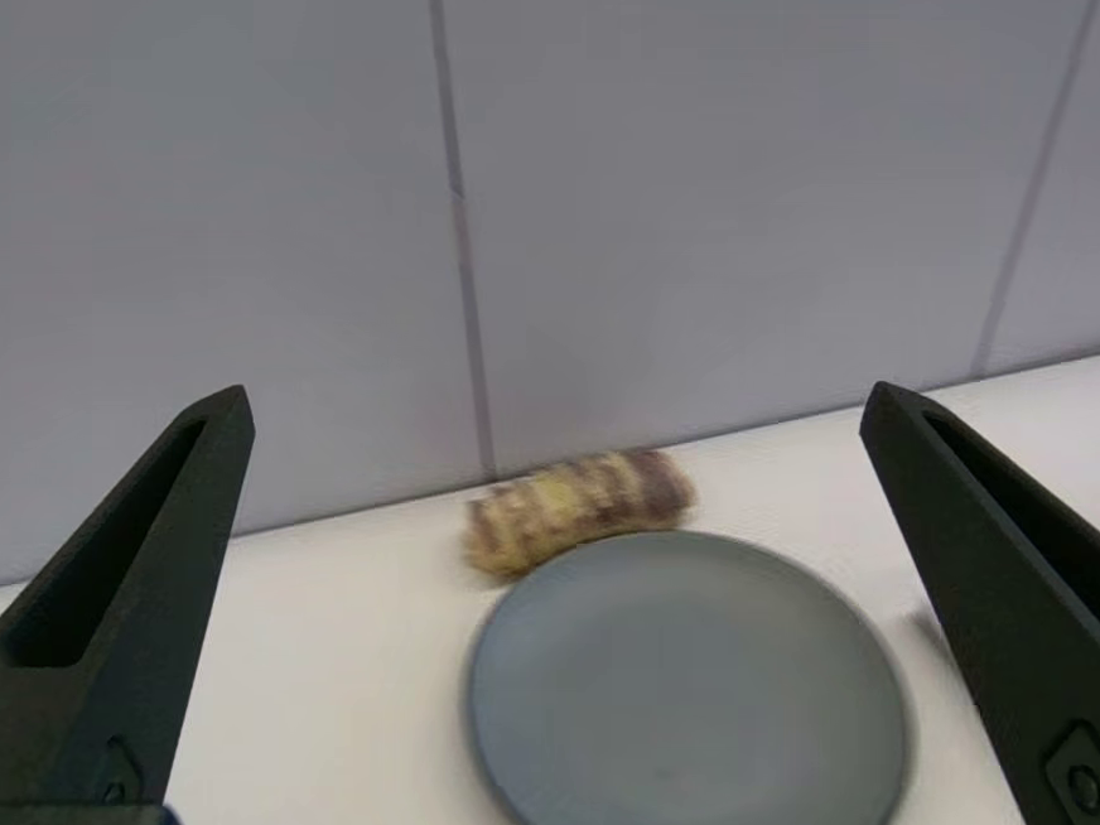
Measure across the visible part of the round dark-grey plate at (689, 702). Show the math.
Physical size ~ 22.4 cm
Opposite edges: (467, 703), (902, 697)
Apparent size = sqrt((902 - 467)**2 + (703 - 697)**2) = 435 px
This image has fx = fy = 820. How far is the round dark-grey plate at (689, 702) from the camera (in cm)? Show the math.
Depth = focal length * physical size / apparent size = 820 * 22.4 / 435 = 42.2 cm
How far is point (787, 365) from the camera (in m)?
0.61
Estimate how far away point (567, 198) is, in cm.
49.7
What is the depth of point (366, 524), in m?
0.59
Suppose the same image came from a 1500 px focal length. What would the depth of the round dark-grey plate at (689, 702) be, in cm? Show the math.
Depth = focal length * physical size / apparent size = 1500 * 22.4 / 435 = 77.2 cm
